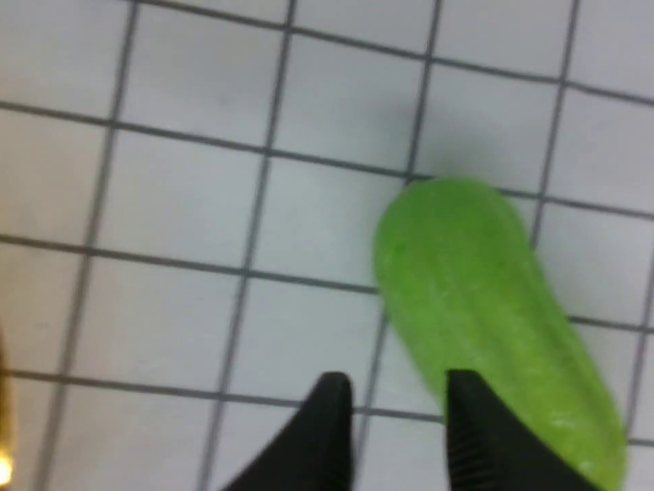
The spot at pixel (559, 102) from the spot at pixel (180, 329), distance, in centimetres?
~15.2 cm

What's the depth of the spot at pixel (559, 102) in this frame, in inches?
~8.5 in

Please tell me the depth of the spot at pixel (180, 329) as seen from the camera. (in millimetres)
~204 mm

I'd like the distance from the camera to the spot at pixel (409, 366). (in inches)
~8.3 in

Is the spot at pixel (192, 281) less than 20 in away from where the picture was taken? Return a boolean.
true

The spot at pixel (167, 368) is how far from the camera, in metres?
~0.203 m

